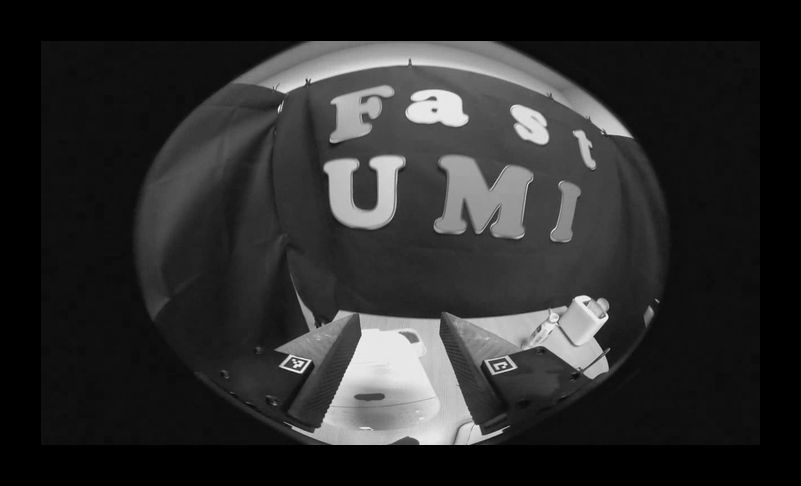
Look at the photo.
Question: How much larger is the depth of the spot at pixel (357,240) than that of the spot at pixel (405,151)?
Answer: Approximately 14.8 centimetres

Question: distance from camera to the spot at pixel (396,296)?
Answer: Approximately 75.5 centimetres

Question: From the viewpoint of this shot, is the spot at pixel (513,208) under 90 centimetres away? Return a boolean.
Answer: True

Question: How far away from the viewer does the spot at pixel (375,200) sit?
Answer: Approximately 64.3 centimetres

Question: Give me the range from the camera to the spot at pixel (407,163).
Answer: Approximately 56.9 centimetres

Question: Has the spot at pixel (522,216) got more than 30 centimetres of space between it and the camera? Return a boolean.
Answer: True

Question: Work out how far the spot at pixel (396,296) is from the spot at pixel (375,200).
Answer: Approximately 46.4 centimetres

